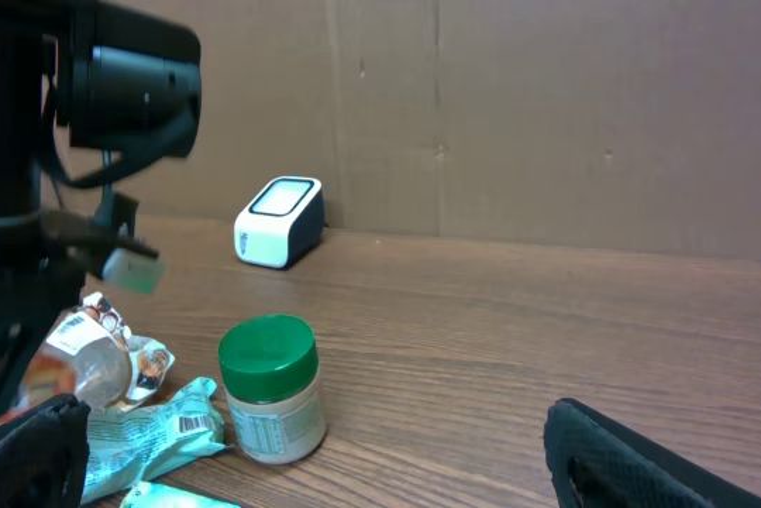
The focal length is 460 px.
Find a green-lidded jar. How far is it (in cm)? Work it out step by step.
Position in the image: (267, 347)
Opposite edges: (261, 316), (287, 462)
Size in the image = sqrt((287 - 261)^2 + (462 - 316)^2) = 148 px
True size: about 10.1 cm
Depth = focal length * true size / size in the image = 460 * 10.1 / 148 = 31.4 cm
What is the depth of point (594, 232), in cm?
55.6
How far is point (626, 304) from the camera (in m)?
0.45
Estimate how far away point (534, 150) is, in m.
0.55
